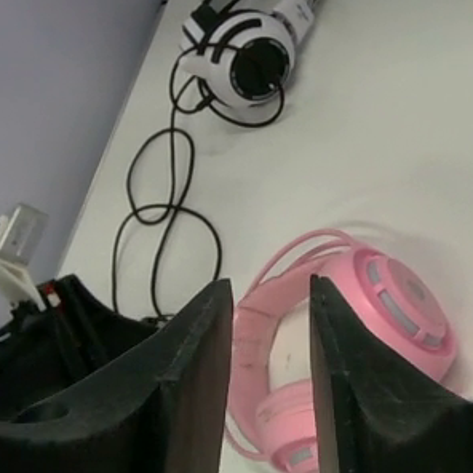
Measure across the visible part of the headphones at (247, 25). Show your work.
Real size ≈ 11.5 cm
Opposite edges: (198, 6), (299, 45)
Size in pixels = √((299 − 198)² + (45 − 6)²) = 108 px
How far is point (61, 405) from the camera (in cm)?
7.6
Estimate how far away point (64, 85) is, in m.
0.892
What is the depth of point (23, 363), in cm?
41.8
